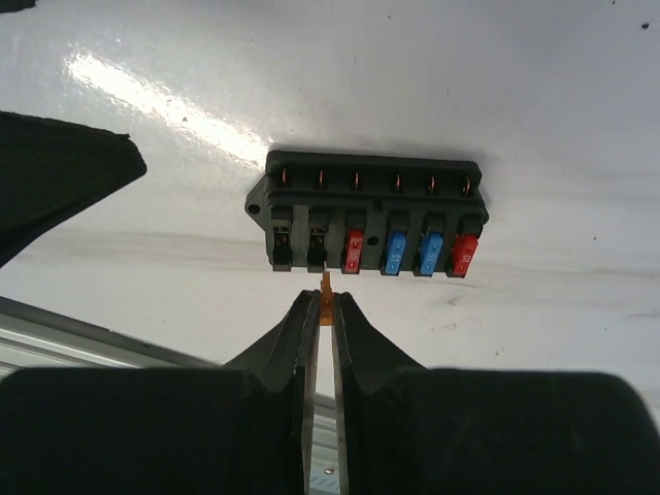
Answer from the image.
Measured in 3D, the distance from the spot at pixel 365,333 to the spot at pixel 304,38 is 11 cm.
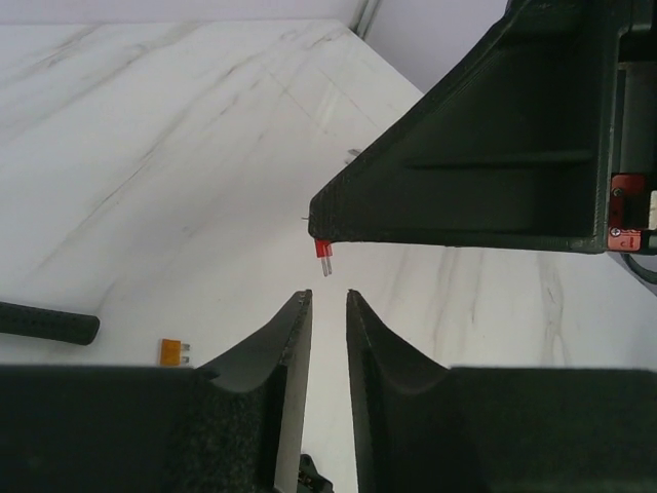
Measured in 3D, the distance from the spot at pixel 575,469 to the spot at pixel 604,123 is 10 cm.
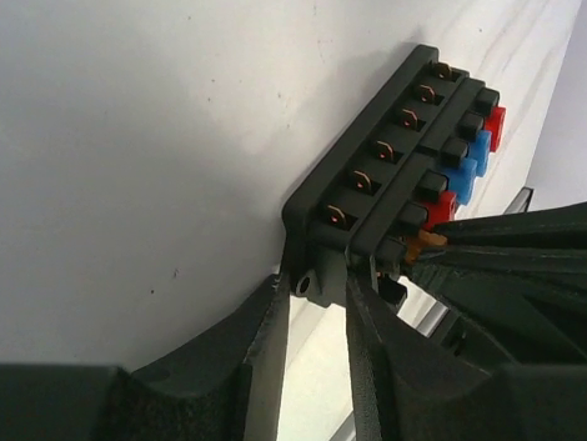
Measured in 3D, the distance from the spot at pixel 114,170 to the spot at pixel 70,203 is 1 cm.
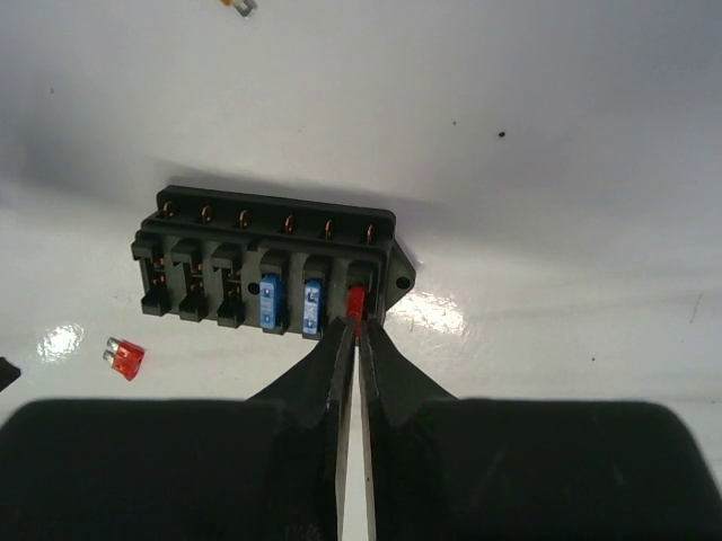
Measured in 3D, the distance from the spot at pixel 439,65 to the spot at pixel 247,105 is 7 cm.
